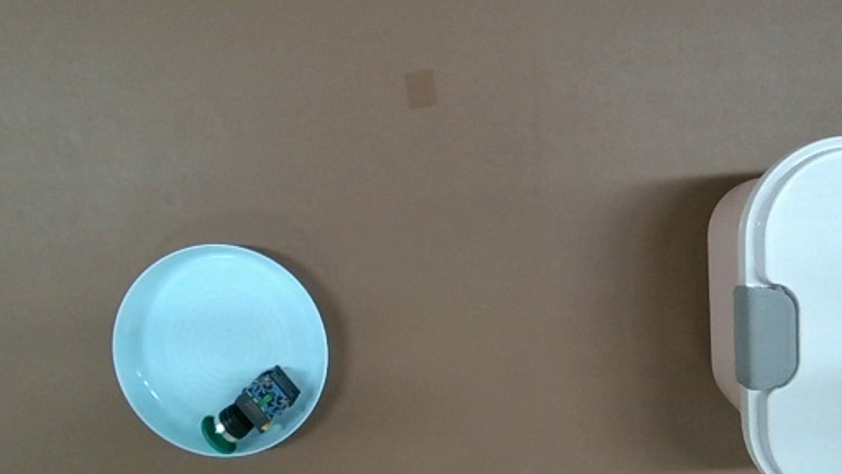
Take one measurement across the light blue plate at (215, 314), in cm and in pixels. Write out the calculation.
True size ~ 18.5 cm
Edges: (114, 350), (327, 350)
Size in pixels = 327 - 114 = 213 px
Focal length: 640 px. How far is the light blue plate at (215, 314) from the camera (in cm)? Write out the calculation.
Depth = focal length * true size / size in pixels = 640 * 18.5 / 213 = 55.6 cm
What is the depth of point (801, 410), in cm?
39.7
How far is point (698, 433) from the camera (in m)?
0.554
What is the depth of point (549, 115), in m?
0.527
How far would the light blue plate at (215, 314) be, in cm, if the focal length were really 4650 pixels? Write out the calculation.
Depth = focal length * true size / size in pixels = 4650 * 18.5 / 213 = 403.9 cm
